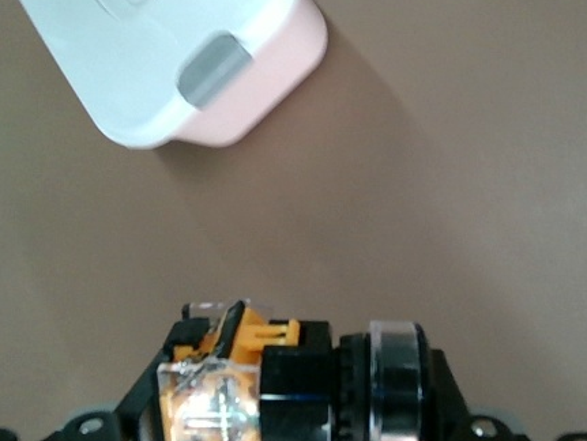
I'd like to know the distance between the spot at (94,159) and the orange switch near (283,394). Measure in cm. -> 62.1 centimetres
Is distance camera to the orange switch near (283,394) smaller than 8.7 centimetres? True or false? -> false
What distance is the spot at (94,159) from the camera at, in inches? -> 26.8 inches
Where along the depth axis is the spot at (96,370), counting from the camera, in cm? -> 65.5 centimetres
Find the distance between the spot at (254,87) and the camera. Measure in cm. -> 50.2 centimetres
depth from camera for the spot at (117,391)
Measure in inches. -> 25.2 inches
